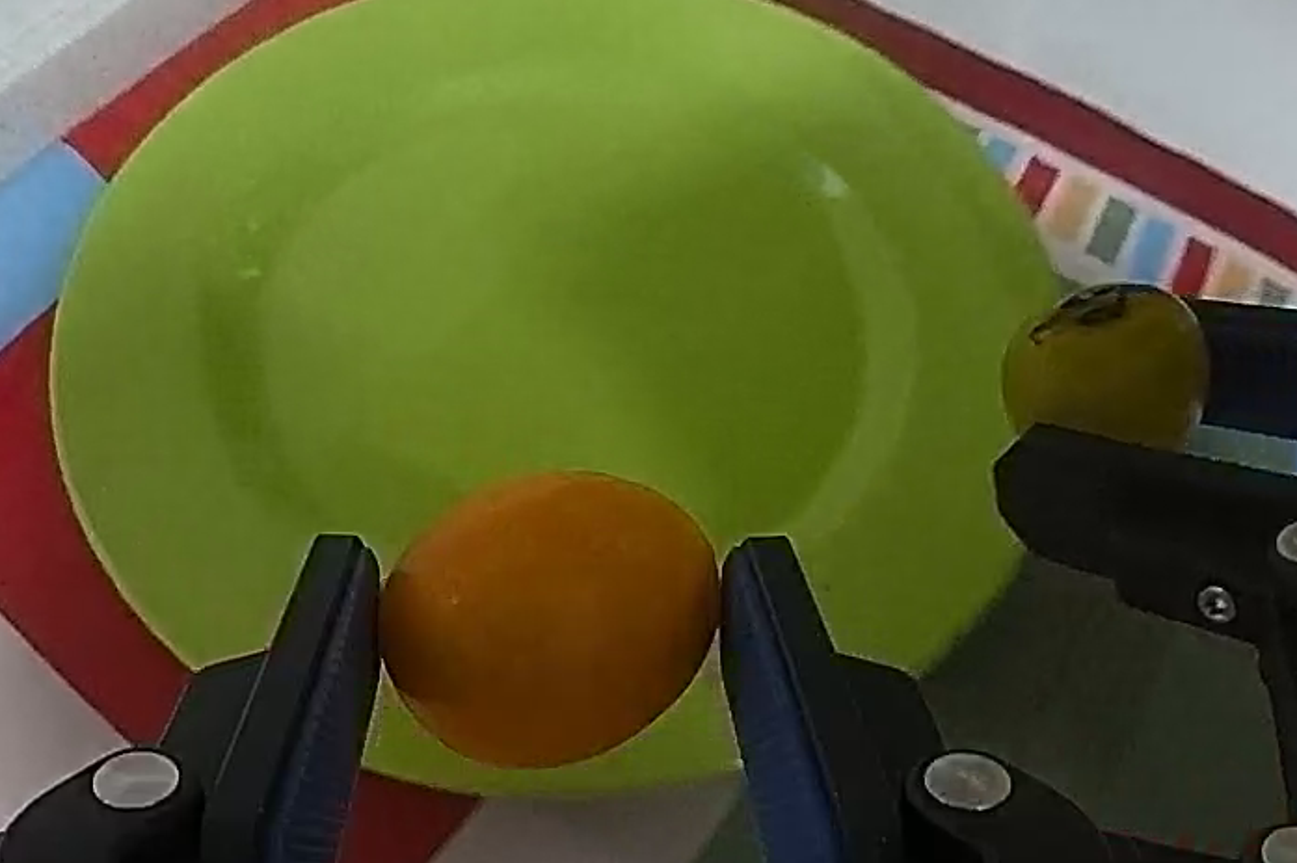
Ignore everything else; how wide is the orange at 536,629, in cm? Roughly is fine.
~3 centimeters
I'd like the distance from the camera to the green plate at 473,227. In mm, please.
~268 millimeters
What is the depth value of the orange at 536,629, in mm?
~104 millimeters
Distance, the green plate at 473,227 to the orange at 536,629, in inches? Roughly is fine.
~7 inches
